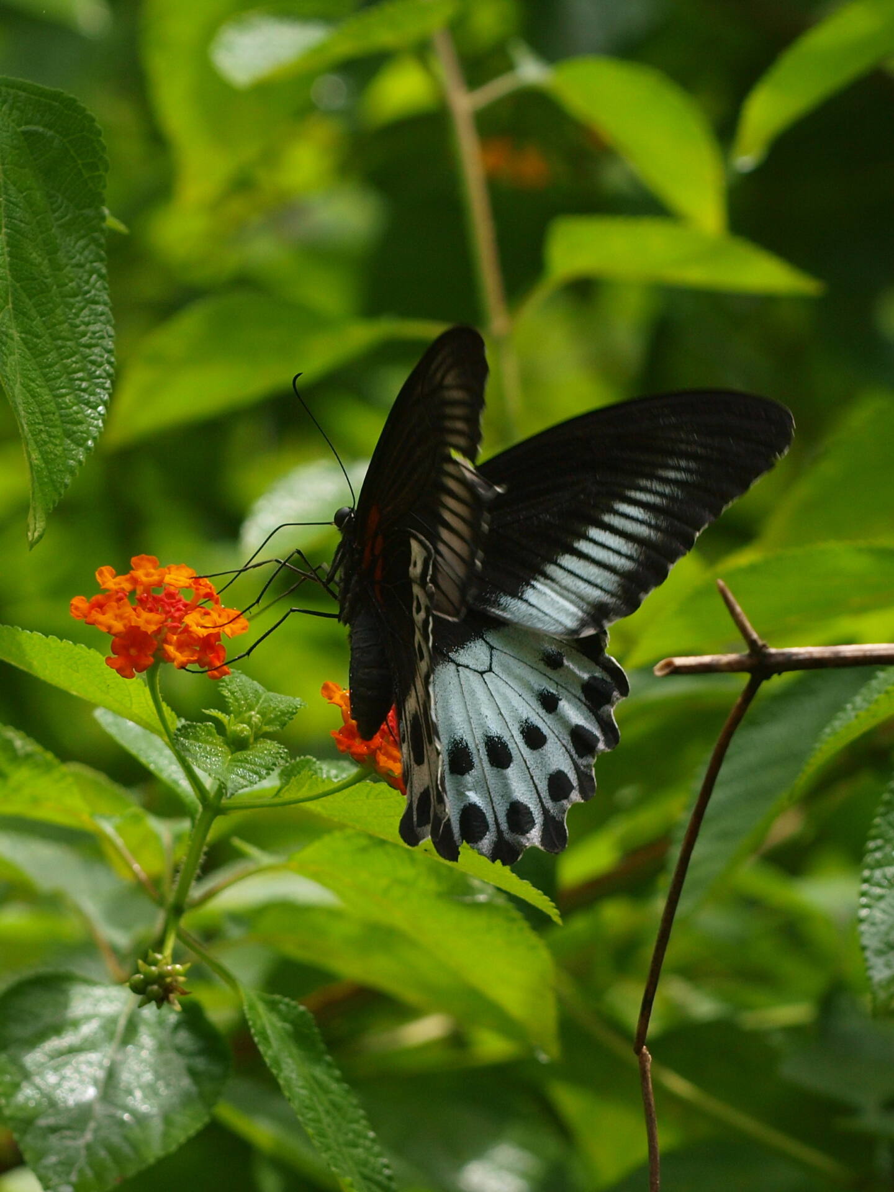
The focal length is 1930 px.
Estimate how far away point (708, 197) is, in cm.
43.0
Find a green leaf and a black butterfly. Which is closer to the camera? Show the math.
Green leaf: pixel (238, 357), depth ≈ 42.7 cm
Black butterfly: pixel (518, 584), depth ≈ 33.9 cm
Depths: 33.9 < 42.7
Answer: black butterfly
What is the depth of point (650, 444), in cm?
32.9
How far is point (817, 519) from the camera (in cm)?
39.4
